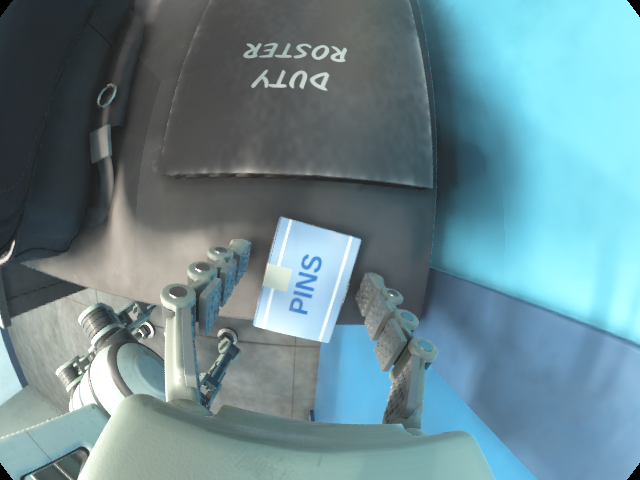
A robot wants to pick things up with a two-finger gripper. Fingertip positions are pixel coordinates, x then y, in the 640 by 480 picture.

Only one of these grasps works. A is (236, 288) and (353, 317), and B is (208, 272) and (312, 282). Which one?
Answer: A

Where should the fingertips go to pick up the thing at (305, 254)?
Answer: [[254, 261], [353, 286]]

